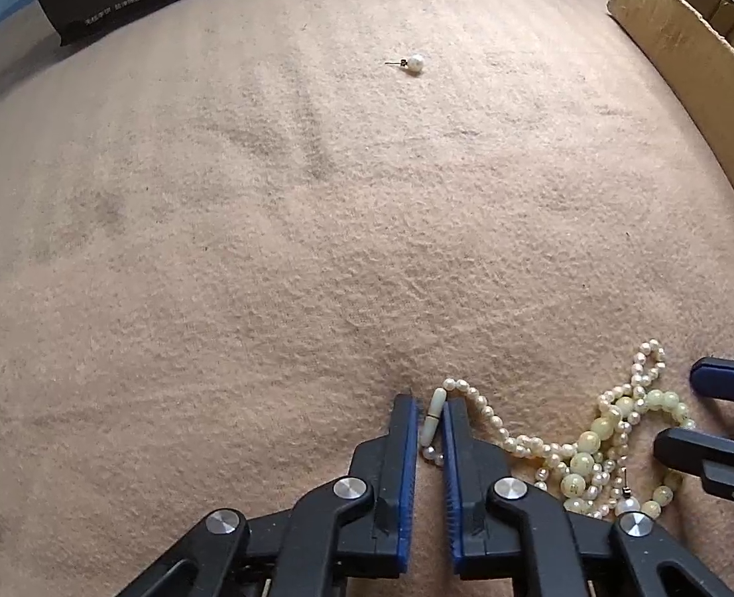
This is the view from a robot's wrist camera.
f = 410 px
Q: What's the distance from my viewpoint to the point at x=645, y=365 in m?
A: 0.123 metres
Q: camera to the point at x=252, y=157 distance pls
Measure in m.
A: 0.151 metres
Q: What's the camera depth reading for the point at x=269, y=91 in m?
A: 0.165 metres
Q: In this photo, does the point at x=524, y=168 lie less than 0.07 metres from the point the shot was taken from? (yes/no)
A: No
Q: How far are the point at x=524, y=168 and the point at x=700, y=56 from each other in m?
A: 0.160 metres
